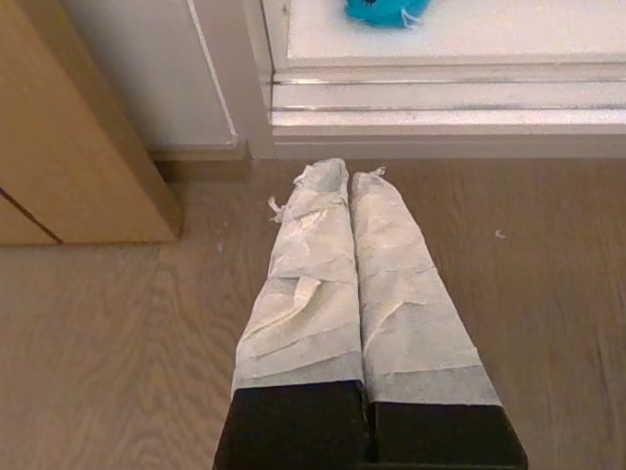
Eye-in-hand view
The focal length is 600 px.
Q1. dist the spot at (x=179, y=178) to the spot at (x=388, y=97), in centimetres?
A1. 28.7 cm

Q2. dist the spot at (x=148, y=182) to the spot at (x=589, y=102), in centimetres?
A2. 52.6 cm

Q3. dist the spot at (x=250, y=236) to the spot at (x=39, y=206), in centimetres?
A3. 24.9 cm

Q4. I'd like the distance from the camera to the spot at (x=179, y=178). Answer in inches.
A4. 30.5 in

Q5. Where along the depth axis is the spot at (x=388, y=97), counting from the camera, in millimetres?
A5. 744 mm

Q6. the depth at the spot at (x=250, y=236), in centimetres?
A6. 74.9 cm

